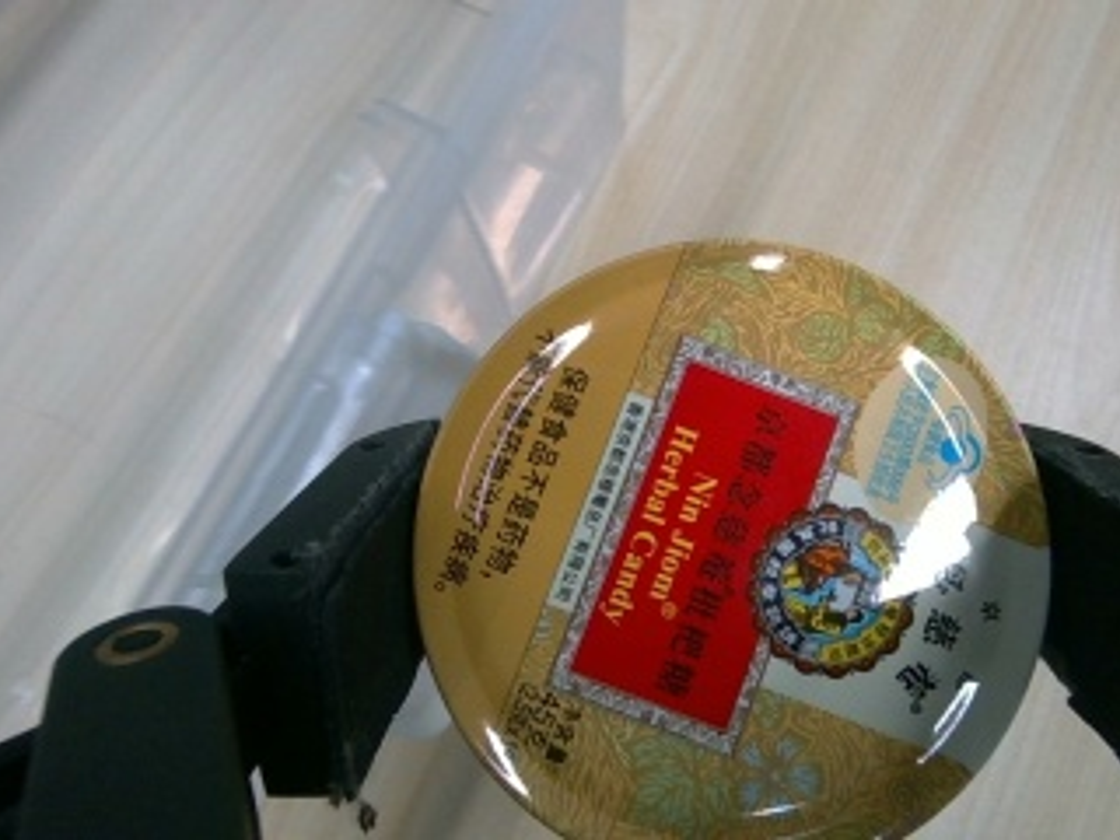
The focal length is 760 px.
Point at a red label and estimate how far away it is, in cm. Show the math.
Location: (670, 642)
Edge pixels: (647, 702), (764, 390)
Size in the image = √((764 - 647)² + (702 - 390)²) = 333 px
Physical size ≈ 3.4 cm
Depth = focal length · physical size / size in the image = 760 · 3.4 / 333 = 7.8 cm
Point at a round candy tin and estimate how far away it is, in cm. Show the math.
Location: (729, 551)
Edge pixels: (418, 539), (1044, 539)
Size in the image = 1044 - 418 = 626 px
Physical size ≈ 6.5 cm
Depth = focal length · physical size / size in the image = 760 · 6.5 / 626 = 7.9 cm
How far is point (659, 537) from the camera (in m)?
0.077
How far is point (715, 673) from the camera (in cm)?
7.6
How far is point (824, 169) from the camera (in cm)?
23.6
